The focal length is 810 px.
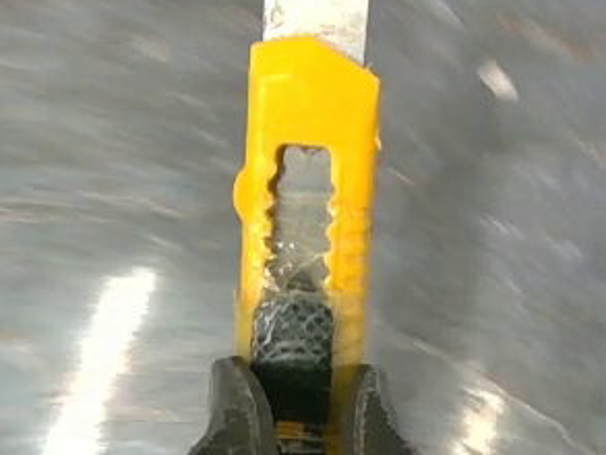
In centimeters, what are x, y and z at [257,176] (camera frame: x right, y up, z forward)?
(-0.8, 0.8, 13.8)

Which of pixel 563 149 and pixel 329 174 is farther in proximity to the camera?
pixel 563 149

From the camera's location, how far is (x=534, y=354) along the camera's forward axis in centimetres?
21.4

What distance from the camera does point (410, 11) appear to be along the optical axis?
229 millimetres

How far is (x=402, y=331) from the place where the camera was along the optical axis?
0.713 feet

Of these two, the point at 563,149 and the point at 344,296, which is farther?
the point at 563,149

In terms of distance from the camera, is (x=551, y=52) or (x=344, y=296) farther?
(x=551, y=52)

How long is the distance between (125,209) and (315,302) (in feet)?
0.343

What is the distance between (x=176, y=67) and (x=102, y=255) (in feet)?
0.187

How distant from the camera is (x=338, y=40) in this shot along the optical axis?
13.8 centimetres

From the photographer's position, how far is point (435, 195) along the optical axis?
22.2cm

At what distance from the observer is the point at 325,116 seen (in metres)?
0.136

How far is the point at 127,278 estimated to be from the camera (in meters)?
0.225

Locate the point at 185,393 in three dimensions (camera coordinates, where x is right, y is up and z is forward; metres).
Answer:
(-0.032, -0.046, 0.220)

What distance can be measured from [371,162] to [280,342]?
3.5 centimetres

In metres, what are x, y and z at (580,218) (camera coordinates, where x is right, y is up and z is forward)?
(0.075, 0.002, 0.217)

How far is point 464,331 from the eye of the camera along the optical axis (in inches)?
8.50

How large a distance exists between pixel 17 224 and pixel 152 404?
0.208ft

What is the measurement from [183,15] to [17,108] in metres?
0.054

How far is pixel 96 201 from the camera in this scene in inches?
9.02

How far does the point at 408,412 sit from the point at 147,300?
7.7cm
